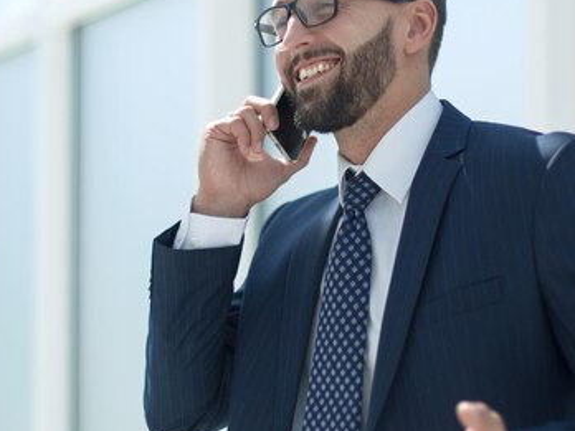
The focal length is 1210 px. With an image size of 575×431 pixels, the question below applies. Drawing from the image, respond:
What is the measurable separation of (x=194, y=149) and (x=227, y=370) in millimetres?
1983

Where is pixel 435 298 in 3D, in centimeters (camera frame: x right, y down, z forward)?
(18, 10, 147)

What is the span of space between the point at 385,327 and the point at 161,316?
42 centimetres

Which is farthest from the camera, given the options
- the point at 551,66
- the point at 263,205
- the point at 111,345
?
the point at 111,345

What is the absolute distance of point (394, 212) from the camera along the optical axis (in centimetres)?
165

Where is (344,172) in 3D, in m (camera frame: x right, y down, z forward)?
(0.08, -0.06, 1.70)

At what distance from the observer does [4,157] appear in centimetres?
528

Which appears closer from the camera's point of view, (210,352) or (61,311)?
(210,352)

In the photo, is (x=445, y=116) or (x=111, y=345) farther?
(x=111, y=345)

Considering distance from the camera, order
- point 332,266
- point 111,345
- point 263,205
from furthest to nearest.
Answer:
1. point 111,345
2. point 263,205
3. point 332,266

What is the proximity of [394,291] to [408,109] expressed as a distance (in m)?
0.31

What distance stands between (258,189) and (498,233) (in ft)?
1.54

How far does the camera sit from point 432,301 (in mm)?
1469

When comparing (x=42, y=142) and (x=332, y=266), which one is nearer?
(x=332, y=266)

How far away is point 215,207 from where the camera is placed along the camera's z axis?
1789 millimetres

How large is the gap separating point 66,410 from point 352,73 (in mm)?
3136

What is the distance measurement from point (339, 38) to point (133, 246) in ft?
8.65

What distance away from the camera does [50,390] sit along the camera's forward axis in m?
4.49

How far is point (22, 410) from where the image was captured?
5.00 m

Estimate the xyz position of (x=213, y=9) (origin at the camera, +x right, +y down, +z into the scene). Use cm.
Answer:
(-21, -59, 346)

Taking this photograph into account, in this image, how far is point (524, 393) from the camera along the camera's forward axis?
1428 mm

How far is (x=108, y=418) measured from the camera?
14.2 ft

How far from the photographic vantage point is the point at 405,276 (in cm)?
148
